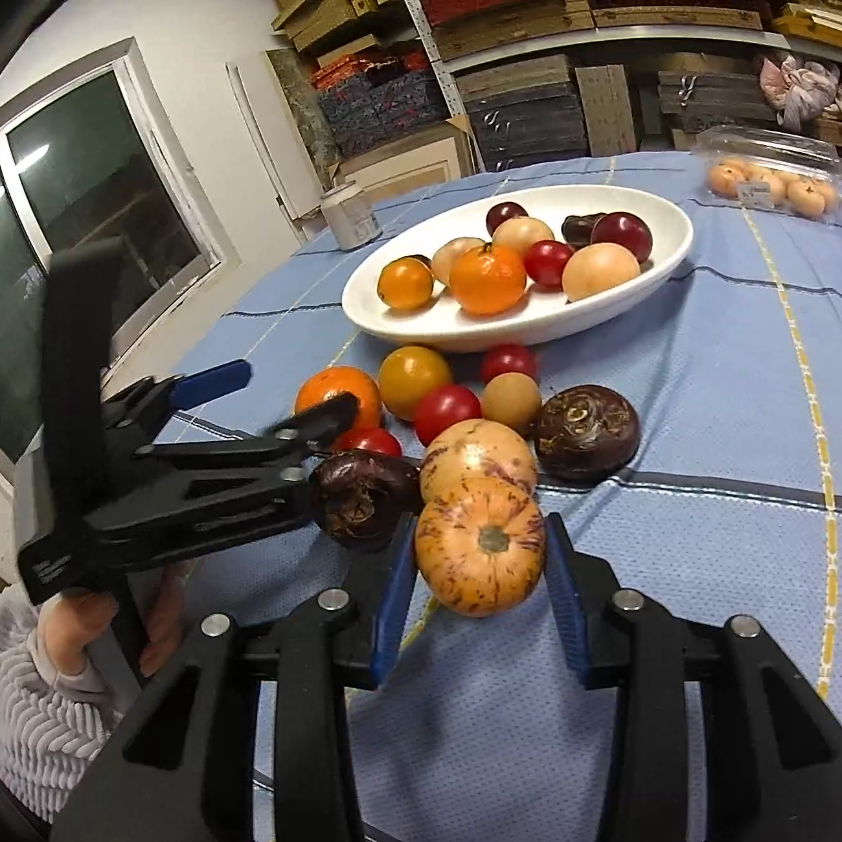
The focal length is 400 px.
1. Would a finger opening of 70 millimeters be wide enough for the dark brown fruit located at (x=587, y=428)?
Yep.
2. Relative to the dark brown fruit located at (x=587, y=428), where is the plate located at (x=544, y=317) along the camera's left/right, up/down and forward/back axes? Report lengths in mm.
left: 12, up: 50, forward: 25
